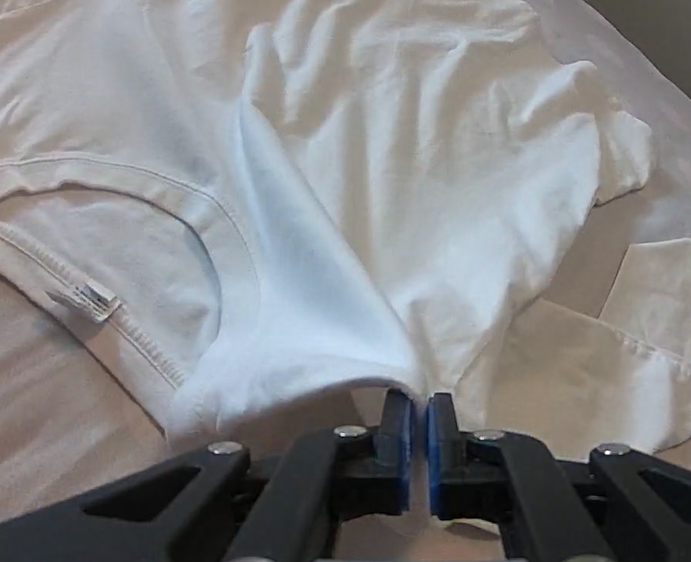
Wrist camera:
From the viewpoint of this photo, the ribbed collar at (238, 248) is 28.5 cm away.
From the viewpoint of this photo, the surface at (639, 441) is 32.8 cm away.
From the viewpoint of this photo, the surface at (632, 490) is 7.0 cm away.
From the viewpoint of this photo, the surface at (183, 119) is 33.5 cm away.
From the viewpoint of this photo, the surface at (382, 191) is 36.9 cm away.
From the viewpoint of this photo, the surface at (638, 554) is 6.1 cm away.
